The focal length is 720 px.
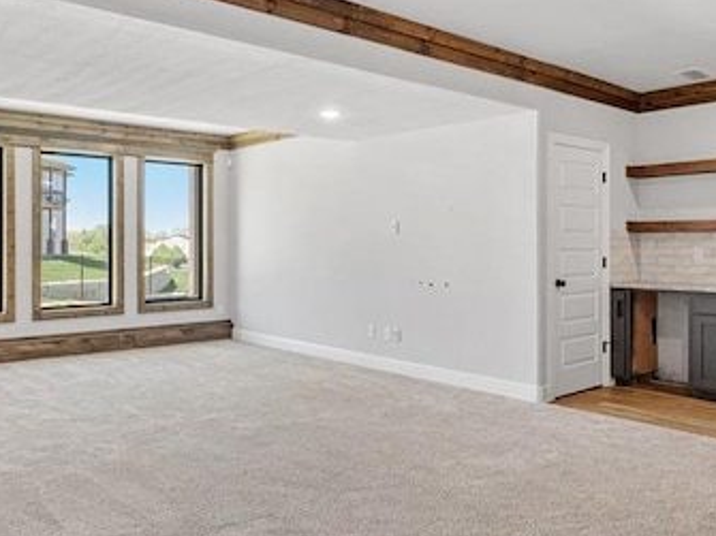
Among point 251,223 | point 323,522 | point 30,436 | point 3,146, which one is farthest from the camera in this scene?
point 251,223

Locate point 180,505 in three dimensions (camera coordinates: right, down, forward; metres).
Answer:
(-0.87, 1.14, 3.43)

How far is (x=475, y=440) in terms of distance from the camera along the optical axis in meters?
4.68

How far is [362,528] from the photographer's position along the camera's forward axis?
3.24 m

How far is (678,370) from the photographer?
22.1 feet

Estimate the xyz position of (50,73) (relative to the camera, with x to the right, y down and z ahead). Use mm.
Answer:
(-2055, -1297, 4532)

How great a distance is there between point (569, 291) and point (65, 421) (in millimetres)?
4115

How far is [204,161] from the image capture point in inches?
352

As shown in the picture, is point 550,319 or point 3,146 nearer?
point 550,319

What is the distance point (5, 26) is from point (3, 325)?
4.54 meters

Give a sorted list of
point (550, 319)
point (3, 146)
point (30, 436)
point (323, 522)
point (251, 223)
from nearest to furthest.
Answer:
point (323, 522) → point (30, 436) → point (550, 319) → point (3, 146) → point (251, 223)

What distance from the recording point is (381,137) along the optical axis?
717 centimetres

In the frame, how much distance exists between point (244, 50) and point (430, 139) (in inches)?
120

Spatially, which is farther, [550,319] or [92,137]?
[92,137]

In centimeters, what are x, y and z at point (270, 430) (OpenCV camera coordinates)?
(-60, 109, 482)

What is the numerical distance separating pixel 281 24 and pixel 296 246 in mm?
4639

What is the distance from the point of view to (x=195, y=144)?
873 cm

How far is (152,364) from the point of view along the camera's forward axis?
23.6ft

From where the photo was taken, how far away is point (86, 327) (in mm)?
7848

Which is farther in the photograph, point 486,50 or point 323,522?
point 486,50

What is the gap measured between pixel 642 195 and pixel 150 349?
5.43 meters

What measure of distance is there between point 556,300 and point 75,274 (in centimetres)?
519

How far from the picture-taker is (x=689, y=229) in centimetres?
652
